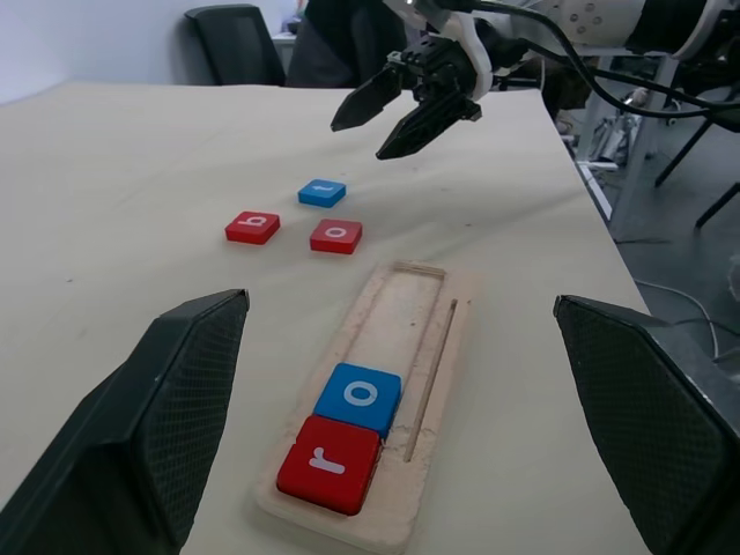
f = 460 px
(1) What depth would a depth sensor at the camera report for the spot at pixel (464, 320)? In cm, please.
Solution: About 24.0 cm
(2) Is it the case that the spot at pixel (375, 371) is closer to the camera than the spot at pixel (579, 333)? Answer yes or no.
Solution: No
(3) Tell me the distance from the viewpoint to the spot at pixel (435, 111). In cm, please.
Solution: About 32.5 cm
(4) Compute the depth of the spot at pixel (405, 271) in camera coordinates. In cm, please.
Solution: About 28.1 cm
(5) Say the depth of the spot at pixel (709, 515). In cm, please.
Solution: About 5.9 cm
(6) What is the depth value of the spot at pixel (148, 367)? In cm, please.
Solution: About 6.5 cm
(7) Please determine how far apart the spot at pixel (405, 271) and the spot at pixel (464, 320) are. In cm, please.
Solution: About 5.6 cm
